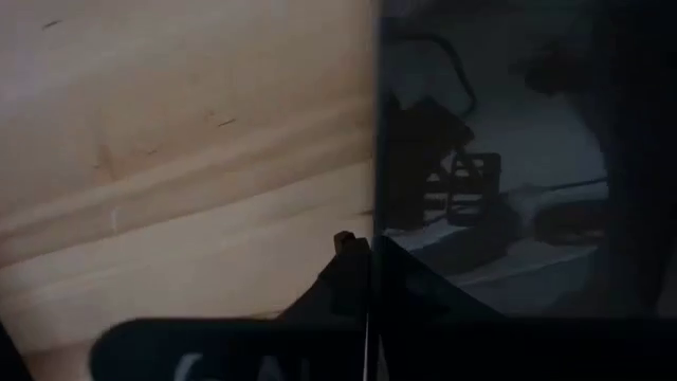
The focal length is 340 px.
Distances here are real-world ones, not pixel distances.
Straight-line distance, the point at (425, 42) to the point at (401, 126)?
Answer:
3.4 cm
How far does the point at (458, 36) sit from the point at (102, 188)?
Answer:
17.2 cm
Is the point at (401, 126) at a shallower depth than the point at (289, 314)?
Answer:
No
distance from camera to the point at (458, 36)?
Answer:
13.3 cm
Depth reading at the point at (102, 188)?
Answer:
16.1 cm
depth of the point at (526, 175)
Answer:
14.2 cm
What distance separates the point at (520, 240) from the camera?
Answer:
14.8 cm
